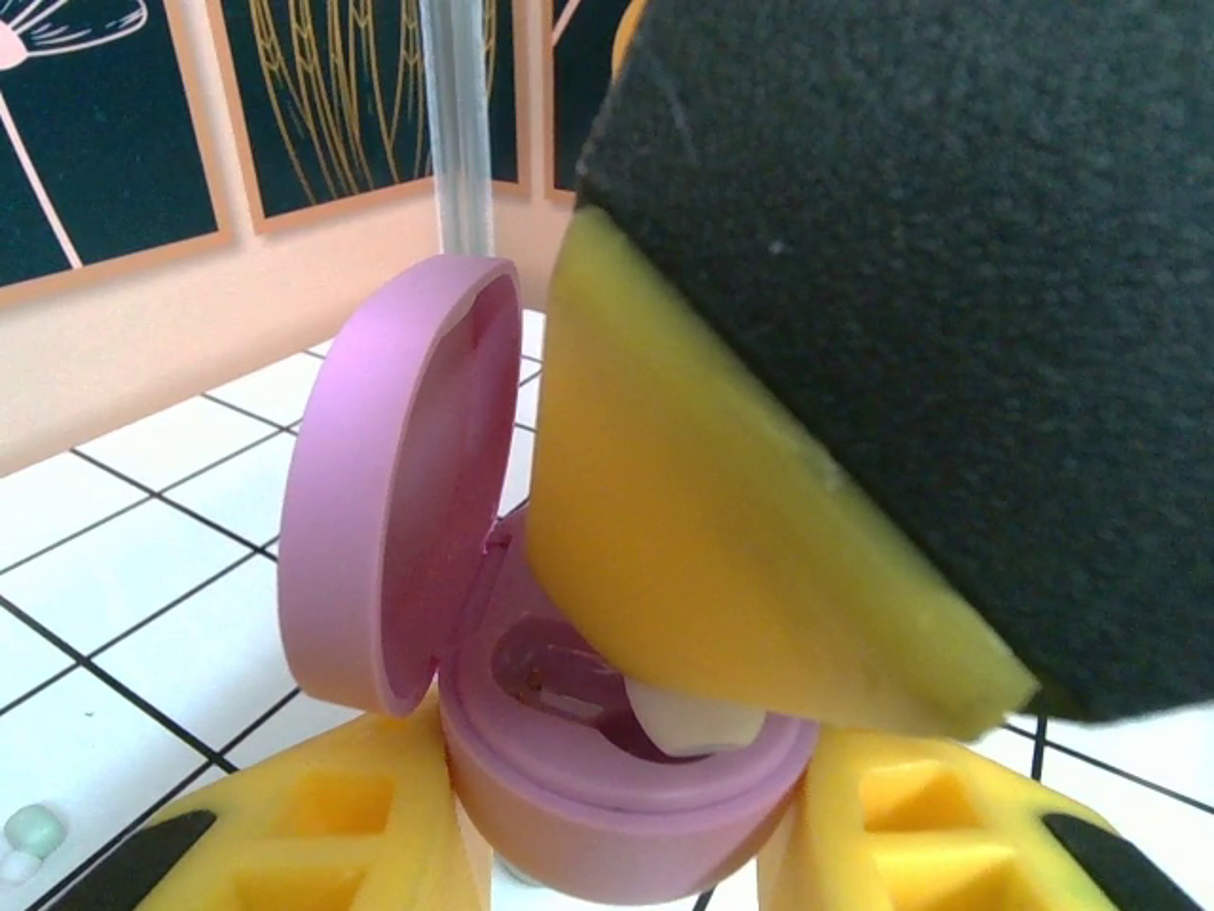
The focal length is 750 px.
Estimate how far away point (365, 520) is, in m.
0.053
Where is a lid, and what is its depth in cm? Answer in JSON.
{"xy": [351, 522], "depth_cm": 5.3}
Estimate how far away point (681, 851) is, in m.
0.064
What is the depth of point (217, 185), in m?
0.567
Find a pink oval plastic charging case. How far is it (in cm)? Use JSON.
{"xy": [406, 587], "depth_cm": 8.2}
